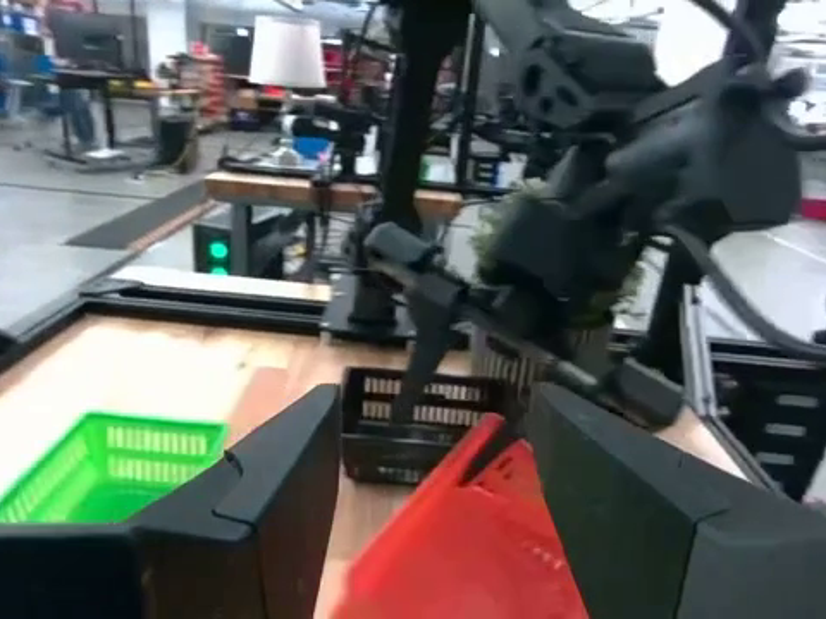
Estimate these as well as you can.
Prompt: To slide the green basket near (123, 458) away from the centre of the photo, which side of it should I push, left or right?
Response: Right

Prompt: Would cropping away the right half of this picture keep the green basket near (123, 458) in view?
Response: Yes

